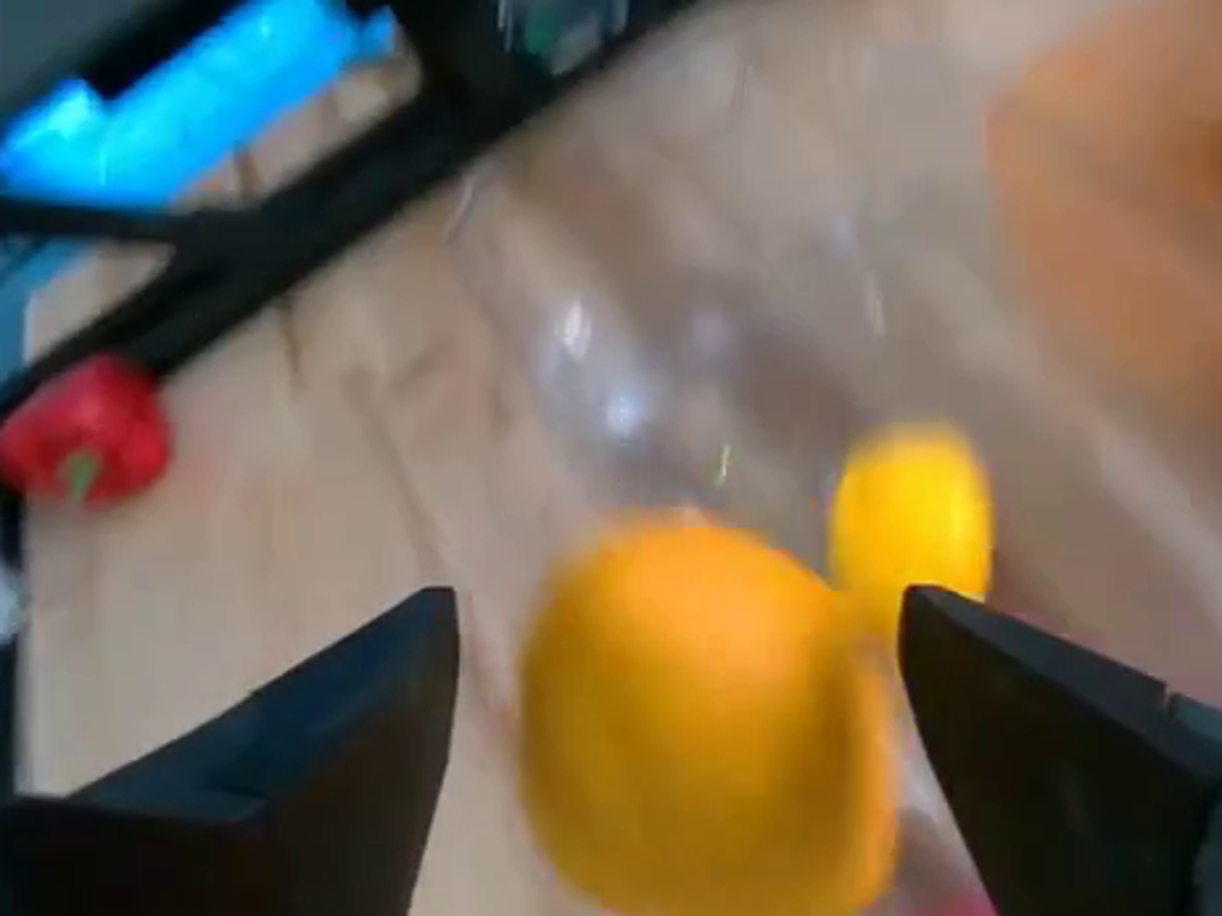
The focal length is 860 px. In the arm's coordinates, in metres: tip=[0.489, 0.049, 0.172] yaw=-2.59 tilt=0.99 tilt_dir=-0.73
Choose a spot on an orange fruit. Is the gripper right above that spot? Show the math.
Orange fruit: pixel (706, 727)
Spot straight below the gripper: (698, 627)
Error right in the picture ~ 0.000 m
Error up in the picture ~ -0.012 m
Picture right, in the arm's axes = (cos(yaw), sin(yaw)) = (cos(-2.59), sin(-2.59)) = (-0.852, -0.524)
Picture up, in the arm's axes = (-sin(yaw), cos(yaw)) = (0.524, -0.852)
Move = error right * picture right + error up * picture up = 0.000 * (-0.852, -0.524) + (-0.012) * (0.524, -0.852) = (-0.006, 0.010) m
Target = tip + move = (0.489, 0.049) + (-0.006, 0.010) = (0.483, 0.059) m
Distance to move = sqrt((-0.006)**2 + 0.010**2) = 0.012 m
Lined up (within 0.02 m)? 0.012 < 0.02, so yes
